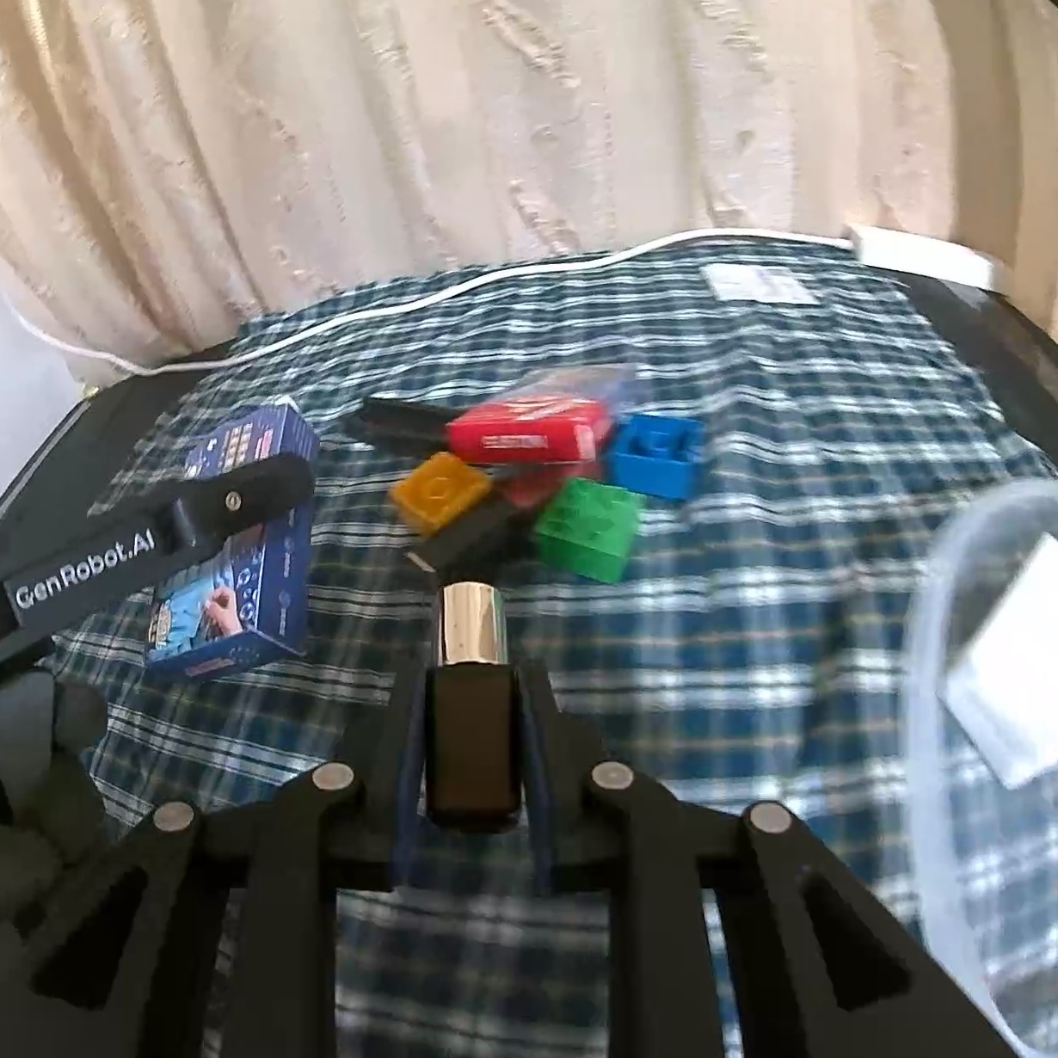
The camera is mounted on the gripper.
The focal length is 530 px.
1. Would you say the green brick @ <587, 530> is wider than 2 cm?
yes
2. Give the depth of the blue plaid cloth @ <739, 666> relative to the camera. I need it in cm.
15.4 cm
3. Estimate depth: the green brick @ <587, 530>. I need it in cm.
18.8 cm
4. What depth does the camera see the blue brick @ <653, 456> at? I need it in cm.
20.7 cm
